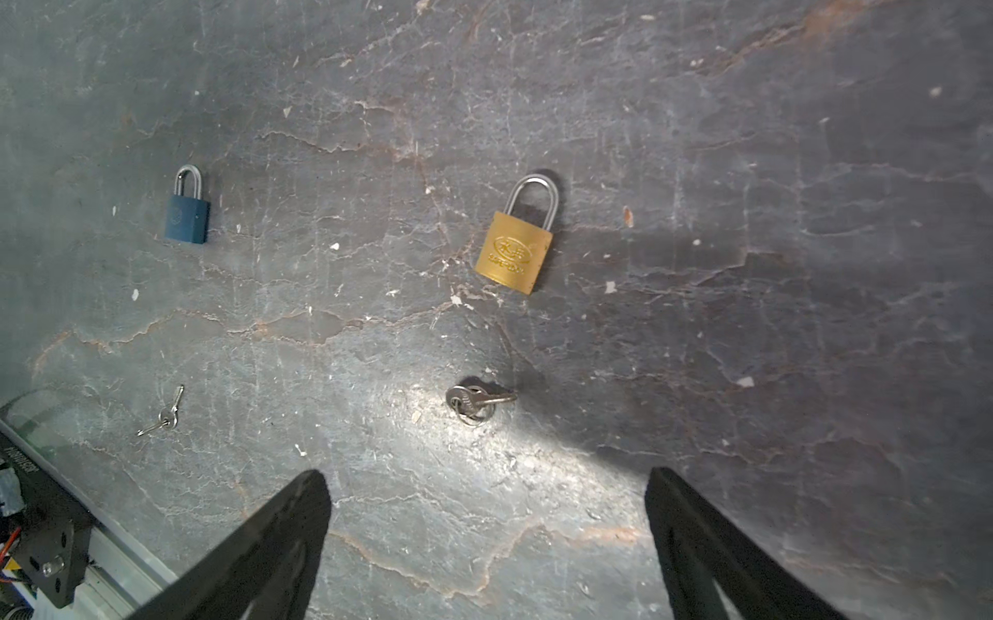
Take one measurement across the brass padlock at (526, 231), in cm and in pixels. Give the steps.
Real span ~ 2.4 cm
Edges: (493, 218), (551, 241)
Span in pixels = sqrt((551 - 493)**2 + (241 - 218)**2) = 62 px
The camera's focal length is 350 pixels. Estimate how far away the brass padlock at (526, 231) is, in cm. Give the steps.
Distance from the camera = focal length * real span / span in pixels = 350 * 2.4 / 62 = 13.5 cm
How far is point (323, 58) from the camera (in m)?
0.178
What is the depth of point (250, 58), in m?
0.196
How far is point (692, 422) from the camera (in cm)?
12.3
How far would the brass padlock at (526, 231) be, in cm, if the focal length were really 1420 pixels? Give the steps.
Distance from the camera = focal length * real span / span in pixels = 1420 * 2.4 / 62 = 55.0 cm
